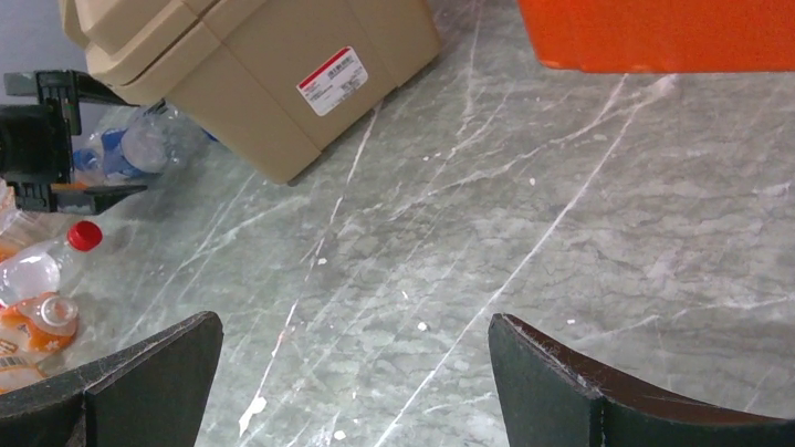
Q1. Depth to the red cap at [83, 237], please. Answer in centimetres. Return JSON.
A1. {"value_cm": 53}

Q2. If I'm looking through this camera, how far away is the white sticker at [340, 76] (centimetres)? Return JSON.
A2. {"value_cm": 40}

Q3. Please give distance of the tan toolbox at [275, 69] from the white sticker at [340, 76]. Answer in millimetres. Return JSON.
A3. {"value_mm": 59}

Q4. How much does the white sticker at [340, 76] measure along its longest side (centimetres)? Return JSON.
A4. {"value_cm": 6}

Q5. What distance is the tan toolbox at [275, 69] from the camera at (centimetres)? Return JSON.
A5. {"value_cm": 36}

